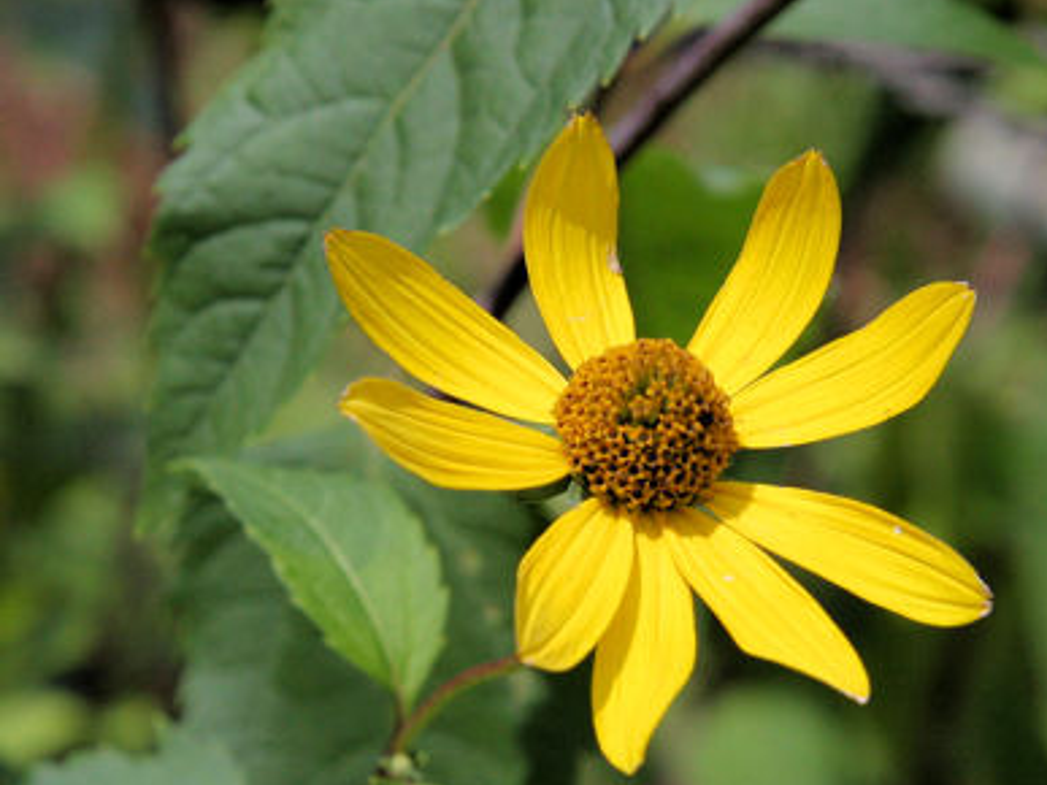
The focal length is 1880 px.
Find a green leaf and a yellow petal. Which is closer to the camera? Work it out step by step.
Green leaf: at (875, 12), depth ≈ 17.8 cm
Yellow petal: at (858, 550), depth ≈ 14.8 cm
Compare the depths: 14.8 < 17.8
Answer: yellow petal
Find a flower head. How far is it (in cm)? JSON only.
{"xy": [661, 437], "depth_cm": 15.3}
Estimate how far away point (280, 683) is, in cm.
16.5
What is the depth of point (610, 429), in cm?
15.3
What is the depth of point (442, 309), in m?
0.149
